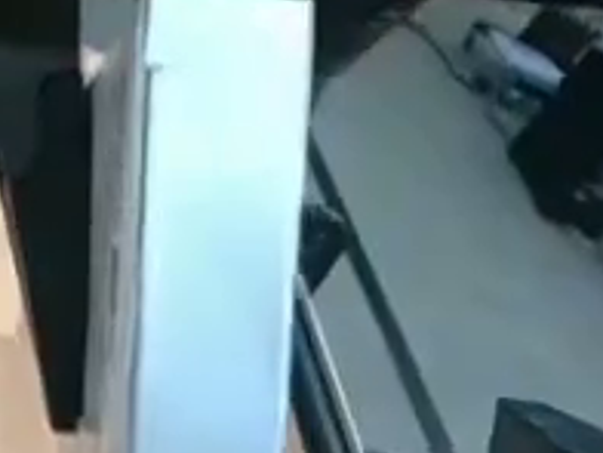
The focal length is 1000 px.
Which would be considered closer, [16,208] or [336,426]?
[16,208]

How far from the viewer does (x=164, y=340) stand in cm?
8.9

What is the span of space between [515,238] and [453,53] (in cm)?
127.3

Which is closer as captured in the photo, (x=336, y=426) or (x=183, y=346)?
(x=183, y=346)

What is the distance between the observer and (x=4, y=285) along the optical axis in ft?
1.65

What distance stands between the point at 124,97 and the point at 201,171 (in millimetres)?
12

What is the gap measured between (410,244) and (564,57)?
1528mm

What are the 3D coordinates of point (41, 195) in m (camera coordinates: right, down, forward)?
(-0.036, -0.004, 0.137)

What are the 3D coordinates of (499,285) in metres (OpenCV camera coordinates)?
(0.537, 0.166, 2.874)

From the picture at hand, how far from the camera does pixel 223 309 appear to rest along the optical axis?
0.09 metres

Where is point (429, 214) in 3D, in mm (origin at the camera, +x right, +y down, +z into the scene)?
(358, -32, 2996)

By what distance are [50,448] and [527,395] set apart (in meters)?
2.17

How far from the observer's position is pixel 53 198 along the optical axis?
13.7cm

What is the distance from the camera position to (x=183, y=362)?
0.09 m

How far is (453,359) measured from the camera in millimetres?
2434

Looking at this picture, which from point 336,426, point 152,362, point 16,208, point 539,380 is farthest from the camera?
point 539,380

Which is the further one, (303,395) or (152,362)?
(303,395)

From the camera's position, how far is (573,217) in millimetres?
3447

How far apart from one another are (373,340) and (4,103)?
220.0 cm

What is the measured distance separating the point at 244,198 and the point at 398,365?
2.22 metres

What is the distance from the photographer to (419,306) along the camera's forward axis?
254.4 cm

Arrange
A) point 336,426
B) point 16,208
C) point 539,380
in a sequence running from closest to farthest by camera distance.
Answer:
point 16,208 < point 336,426 < point 539,380

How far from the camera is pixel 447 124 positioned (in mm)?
3661
